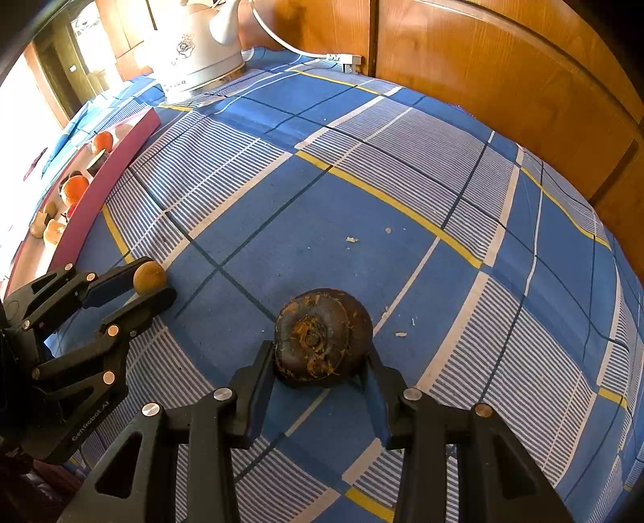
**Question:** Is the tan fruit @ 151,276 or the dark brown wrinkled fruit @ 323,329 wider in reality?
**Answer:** the dark brown wrinkled fruit

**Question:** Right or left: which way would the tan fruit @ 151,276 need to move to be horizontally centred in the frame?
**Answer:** right

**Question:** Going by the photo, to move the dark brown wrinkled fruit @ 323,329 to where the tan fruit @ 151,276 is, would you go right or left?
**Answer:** left

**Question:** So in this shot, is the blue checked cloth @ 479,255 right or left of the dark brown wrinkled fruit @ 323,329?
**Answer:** right

